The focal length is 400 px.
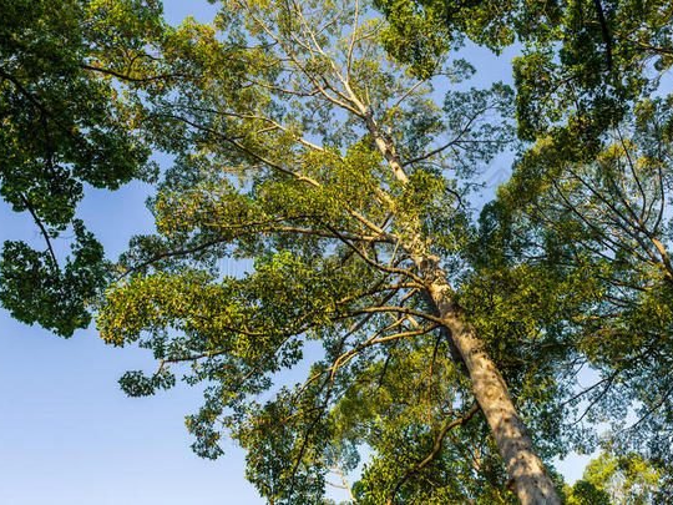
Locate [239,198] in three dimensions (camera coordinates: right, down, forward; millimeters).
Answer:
(-2048, -1137, 8479)

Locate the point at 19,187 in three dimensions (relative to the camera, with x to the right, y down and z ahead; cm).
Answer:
(-535, -109, 681)

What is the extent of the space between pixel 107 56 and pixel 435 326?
368 inches

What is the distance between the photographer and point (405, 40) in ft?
32.1

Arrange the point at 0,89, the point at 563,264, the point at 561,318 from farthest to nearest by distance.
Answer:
the point at 563,264 → the point at 561,318 → the point at 0,89

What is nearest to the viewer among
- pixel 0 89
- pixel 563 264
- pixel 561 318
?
pixel 0 89

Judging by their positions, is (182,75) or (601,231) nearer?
(182,75)

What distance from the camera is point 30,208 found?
7.18m

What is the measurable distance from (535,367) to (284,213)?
644cm

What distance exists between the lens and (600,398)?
11.5 m

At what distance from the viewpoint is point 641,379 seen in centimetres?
1329

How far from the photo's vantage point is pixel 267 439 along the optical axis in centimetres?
862

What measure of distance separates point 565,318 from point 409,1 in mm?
8469

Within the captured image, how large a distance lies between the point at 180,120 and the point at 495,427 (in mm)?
11000

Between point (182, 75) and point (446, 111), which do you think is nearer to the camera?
point (182, 75)

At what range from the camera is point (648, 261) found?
39.2 feet

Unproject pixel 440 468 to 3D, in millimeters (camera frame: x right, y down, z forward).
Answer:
(2165, 4481, 8209)

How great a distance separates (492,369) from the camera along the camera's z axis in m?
7.36

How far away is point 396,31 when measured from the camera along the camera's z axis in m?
10.2

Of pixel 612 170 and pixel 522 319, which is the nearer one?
pixel 522 319

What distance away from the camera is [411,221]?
8.26 m

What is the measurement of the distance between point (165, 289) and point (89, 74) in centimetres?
602

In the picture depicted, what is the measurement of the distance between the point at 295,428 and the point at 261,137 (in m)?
8.88
